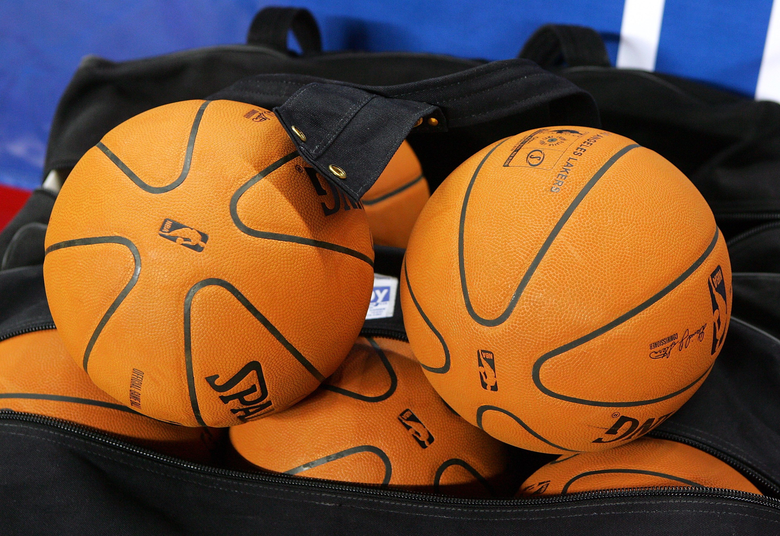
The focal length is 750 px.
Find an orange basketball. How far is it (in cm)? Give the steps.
Pixel: (205, 266)
Edges: (83, 157), (329, 374)
Apparent size = √((329 − 83)² + (374 − 157)²) = 328 px
Actual size ≈ 23.7 cm
Depth = focal length × actual size ÷ apparent size = 750 × 23.7 ÷ 328 = 54.2 cm
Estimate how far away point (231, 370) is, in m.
0.54
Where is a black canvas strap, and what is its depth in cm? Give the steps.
Pixel: (398, 109)
Edges: (211, 97), (589, 97)
Apparent size = 589 − 211 = 378 px
Actual size ≈ 30.7 cm
Depth = focal length × actual size ÷ apparent size = 750 × 30.7 ÷ 378 = 60.9 cm
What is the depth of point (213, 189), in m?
0.53
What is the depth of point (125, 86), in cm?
87.5
